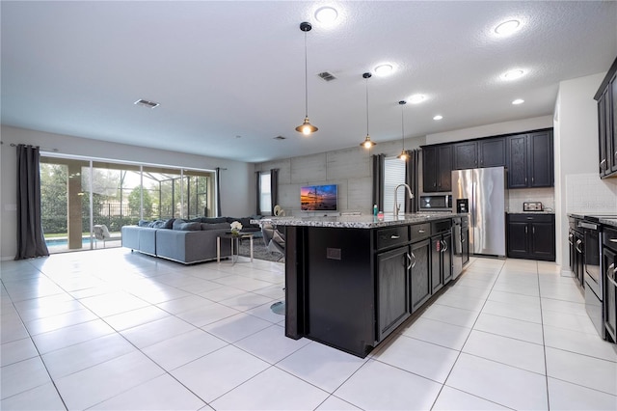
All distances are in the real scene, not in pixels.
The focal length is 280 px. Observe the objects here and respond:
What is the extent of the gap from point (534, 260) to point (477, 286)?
2400mm

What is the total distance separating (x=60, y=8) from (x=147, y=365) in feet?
9.83

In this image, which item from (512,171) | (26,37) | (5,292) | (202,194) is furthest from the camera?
(202,194)

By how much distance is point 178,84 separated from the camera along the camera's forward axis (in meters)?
3.92

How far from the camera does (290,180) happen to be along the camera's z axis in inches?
389

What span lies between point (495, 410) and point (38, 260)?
25.3ft

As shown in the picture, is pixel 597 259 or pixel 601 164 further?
pixel 601 164

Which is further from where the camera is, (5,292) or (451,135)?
(451,135)

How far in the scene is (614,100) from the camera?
307 centimetres

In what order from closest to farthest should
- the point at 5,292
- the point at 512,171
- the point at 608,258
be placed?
the point at 608,258
the point at 5,292
the point at 512,171

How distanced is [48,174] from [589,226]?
9475 mm

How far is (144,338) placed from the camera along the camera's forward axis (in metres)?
2.27

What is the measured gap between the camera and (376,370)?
179cm

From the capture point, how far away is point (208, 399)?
1.52 meters

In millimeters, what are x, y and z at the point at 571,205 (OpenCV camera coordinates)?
(3618, 7, 3881)

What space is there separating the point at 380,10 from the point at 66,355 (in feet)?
12.0

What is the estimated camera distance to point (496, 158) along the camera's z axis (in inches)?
219

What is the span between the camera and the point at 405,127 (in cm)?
623

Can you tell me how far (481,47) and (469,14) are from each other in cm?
67

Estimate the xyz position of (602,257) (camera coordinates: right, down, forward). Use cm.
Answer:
(228, 40, 219)

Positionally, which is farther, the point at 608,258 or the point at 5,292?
the point at 5,292

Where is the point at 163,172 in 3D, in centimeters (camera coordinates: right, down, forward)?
(-443, -102, 861)

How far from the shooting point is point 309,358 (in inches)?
77.2
